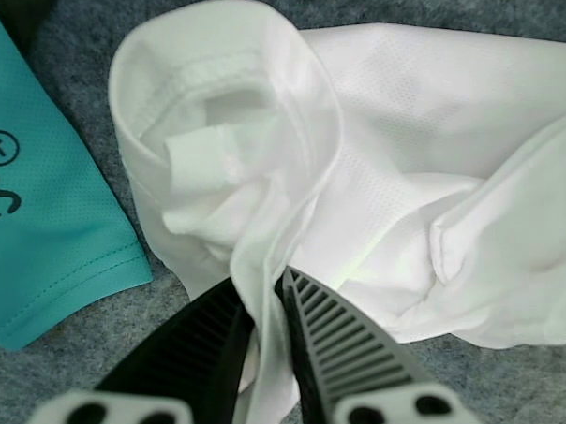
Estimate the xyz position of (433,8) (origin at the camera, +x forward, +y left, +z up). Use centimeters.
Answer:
(14.3, -5.0, 6.8)

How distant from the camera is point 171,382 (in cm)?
9.5

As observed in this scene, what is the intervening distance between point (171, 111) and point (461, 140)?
10.7 cm

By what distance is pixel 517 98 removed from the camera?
6.12 inches

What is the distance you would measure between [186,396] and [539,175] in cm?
14.7

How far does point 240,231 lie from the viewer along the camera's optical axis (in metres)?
0.15

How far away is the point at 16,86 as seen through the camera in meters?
0.13

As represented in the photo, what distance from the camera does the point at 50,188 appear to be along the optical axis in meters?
0.14

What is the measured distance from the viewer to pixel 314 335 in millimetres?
108

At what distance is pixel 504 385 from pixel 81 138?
0.21 meters

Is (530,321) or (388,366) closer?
(388,366)

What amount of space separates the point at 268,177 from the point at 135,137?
0.05 meters

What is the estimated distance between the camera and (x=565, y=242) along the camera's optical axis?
6.65 inches

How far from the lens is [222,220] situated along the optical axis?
0.476ft

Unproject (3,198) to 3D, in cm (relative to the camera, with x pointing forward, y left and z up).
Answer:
(13.6, 8.9, 0.4)

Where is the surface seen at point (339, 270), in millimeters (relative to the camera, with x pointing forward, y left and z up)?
(166, -22, -23)

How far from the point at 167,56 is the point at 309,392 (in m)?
0.10

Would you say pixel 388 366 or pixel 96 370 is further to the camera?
pixel 96 370

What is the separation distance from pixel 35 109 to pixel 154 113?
0.116ft

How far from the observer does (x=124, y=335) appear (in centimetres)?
19.3

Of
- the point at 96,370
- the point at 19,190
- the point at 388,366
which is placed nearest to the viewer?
the point at 388,366

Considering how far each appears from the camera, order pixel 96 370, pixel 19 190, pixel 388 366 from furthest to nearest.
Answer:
1. pixel 96 370
2. pixel 19 190
3. pixel 388 366
